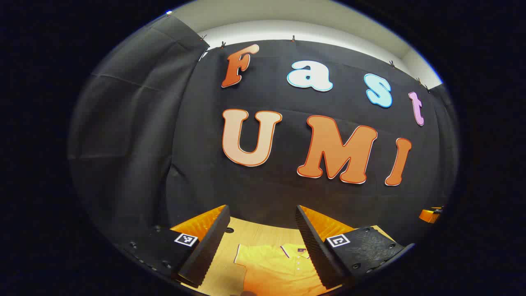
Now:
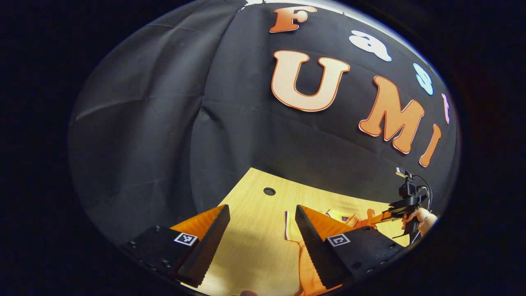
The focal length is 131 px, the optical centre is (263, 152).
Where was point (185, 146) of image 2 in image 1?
[163, 194]
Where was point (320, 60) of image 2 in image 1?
[257, 115]
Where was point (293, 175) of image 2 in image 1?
[252, 218]
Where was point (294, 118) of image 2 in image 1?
[241, 172]
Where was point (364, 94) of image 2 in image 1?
[299, 139]
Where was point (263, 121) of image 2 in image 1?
[218, 175]
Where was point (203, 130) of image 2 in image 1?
[174, 183]
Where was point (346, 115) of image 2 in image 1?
[285, 163]
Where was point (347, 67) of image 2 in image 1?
[279, 117]
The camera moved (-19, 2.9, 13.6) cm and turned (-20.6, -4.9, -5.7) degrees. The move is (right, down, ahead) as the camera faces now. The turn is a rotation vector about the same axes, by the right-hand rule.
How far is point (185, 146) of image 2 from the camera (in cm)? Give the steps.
Match in image 1: (163, 194)
Lens distortion: too large to triangulate
Estimated depth ≈ 54.0 cm
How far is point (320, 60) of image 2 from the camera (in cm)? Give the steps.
Match in image 1: (257, 115)
Lens distortion: too large to triangulate
Estimated depth ≈ 38.5 cm
